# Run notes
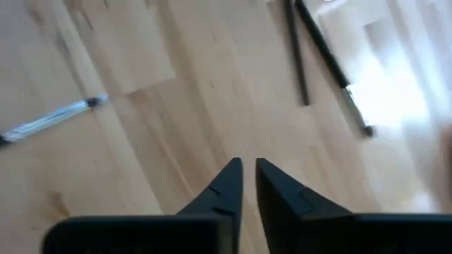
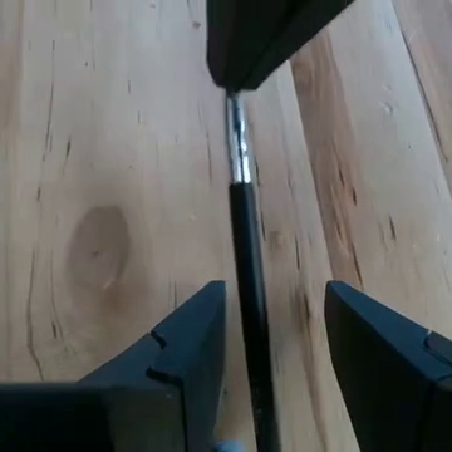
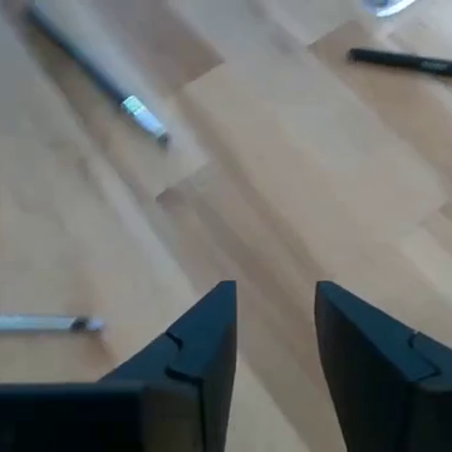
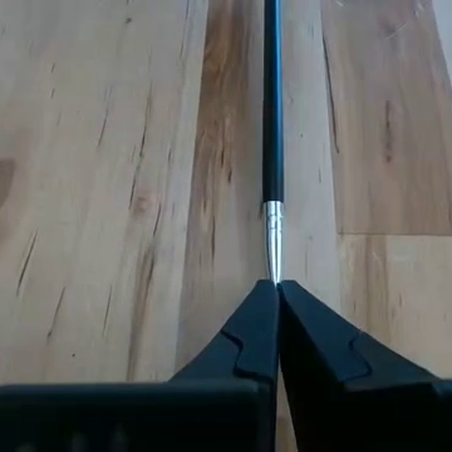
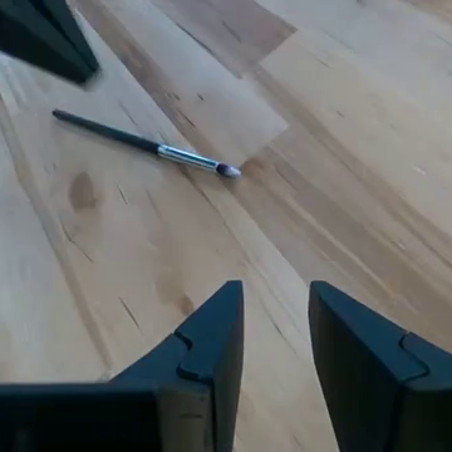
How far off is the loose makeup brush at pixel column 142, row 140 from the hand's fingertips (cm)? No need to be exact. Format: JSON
{"estimate_cm": 15}
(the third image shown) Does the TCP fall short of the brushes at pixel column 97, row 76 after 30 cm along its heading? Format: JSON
{"estimate": false}
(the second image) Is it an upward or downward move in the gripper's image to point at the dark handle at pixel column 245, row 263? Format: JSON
{"estimate": "up"}
